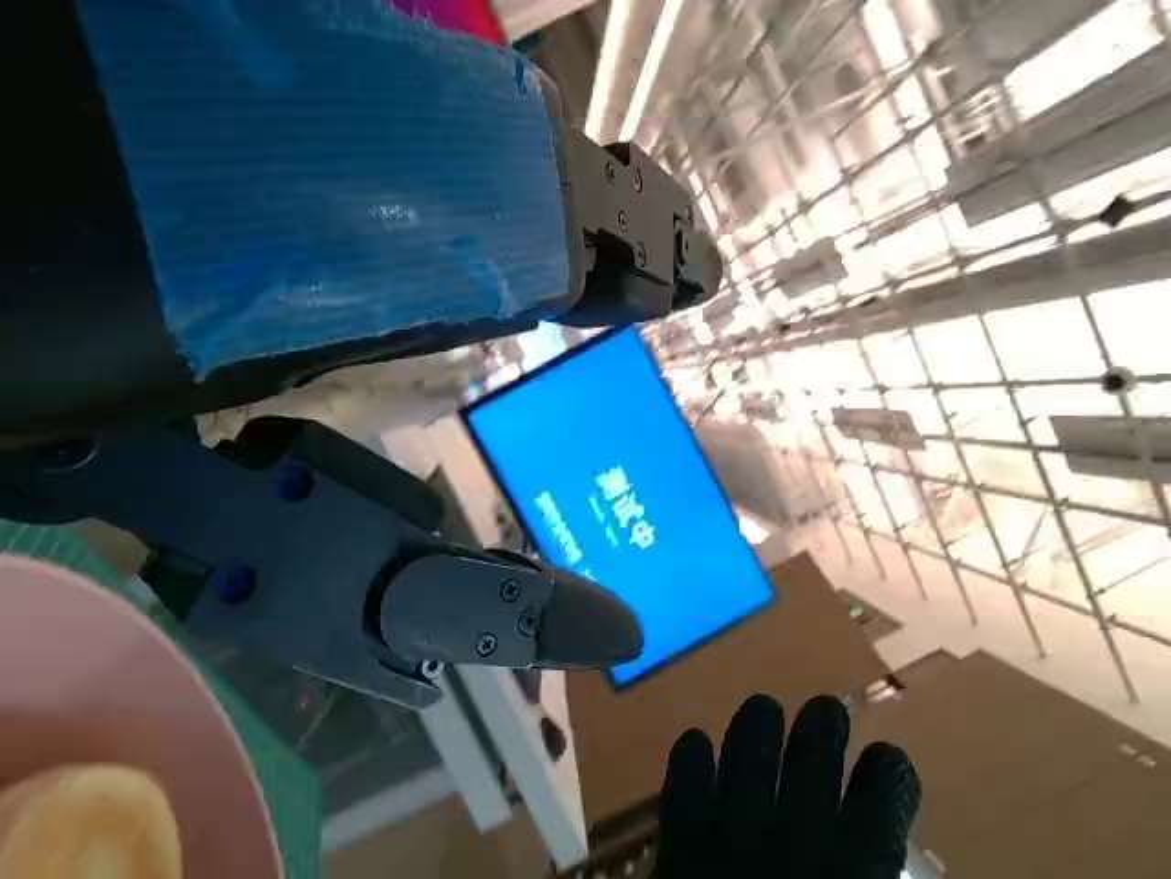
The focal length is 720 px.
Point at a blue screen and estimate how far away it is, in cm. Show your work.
Location: (623, 504)
Edges: (545, 365), (696, 648)
Size in the image = sqrt((696 - 545)**2 + (648 - 365)**2) = 321 px
Real size ~ 53.8 cm
Depth = focal length * real size / size in the image = 720 * 53.8 / 321 = 120.7 cm
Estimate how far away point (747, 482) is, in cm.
609.5
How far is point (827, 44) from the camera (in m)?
3.729
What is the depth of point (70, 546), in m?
0.380
